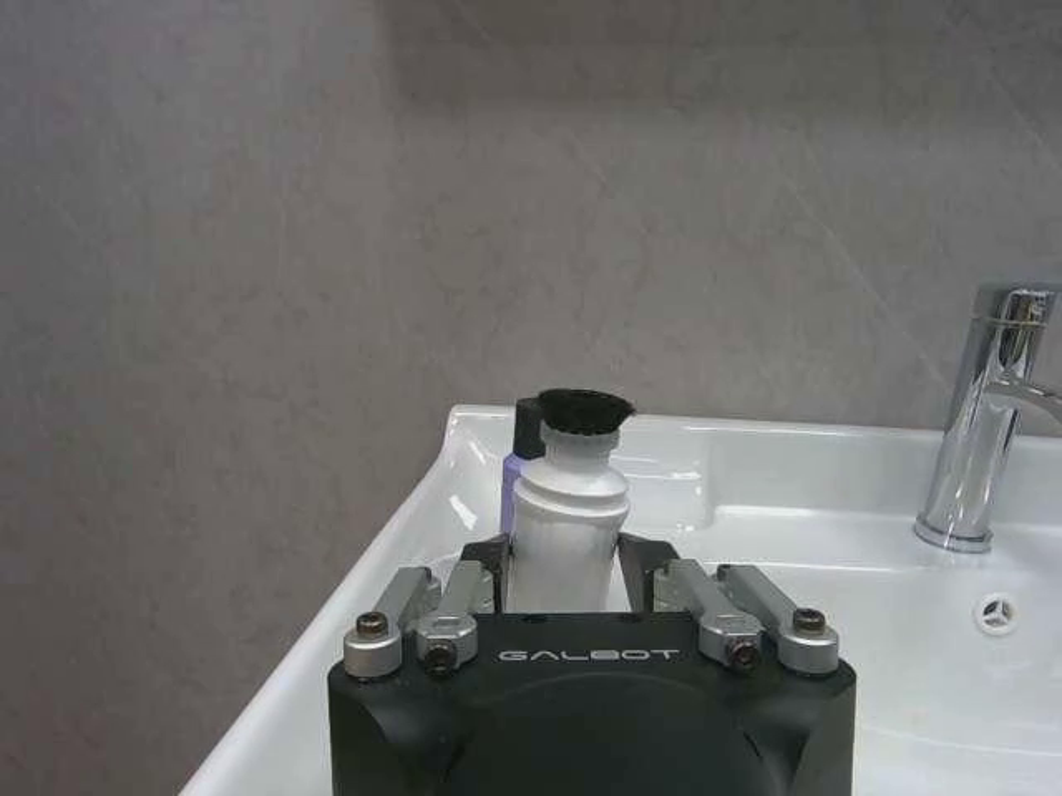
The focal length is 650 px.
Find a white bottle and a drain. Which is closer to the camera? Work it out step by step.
White bottle: pixel (569, 498), depth ≈ 19.2 cm
Drain: pixel (993, 614), depth ≈ 42.4 cm
Comparison: 19.2 < 42.4
Closer to the camera: white bottle
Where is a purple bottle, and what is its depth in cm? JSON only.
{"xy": [525, 438], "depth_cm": 32.2}
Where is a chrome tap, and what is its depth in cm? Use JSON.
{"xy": [993, 388], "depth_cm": 42.6}
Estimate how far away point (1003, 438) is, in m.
0.44
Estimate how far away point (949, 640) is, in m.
0.42
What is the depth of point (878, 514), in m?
0.50
